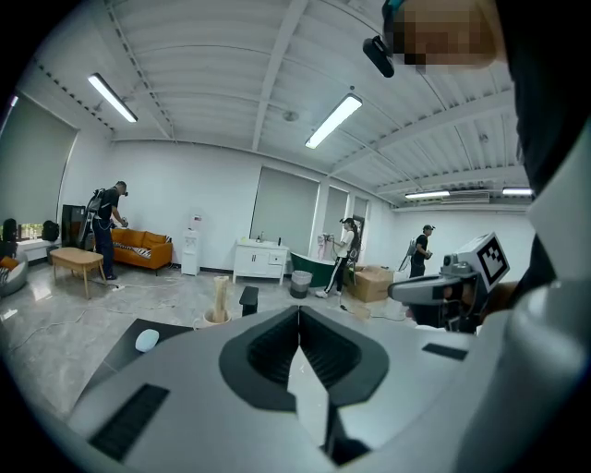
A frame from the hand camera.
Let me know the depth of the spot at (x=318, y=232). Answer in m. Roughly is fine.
I'd estimate 3.5 m.
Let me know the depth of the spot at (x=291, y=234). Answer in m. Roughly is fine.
I'd estimate 3.4 m.
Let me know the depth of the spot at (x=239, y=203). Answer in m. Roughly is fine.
I'd estimate 2.8 m.
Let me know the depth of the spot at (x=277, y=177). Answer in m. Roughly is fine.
I'd estimate 3.2 m.
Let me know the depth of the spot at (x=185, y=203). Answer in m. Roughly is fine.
I'd estimate 2.4 m.
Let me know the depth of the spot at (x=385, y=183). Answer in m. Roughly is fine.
I'd estimate 3.3 m.
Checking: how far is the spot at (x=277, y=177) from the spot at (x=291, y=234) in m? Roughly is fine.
About 1.4 m, straight-line.
